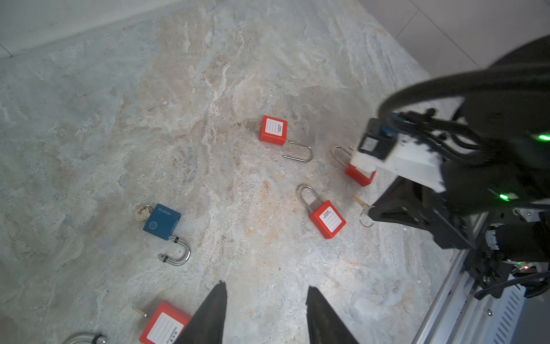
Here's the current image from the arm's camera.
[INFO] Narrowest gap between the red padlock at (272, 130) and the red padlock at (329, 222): 1.8 in
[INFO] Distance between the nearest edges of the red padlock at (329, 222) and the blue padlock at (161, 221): 7.1 in
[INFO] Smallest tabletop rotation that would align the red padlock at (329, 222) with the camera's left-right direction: 48 degrees
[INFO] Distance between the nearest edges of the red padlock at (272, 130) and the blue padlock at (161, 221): 6.8 in
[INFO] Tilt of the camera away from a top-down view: 26 degrees
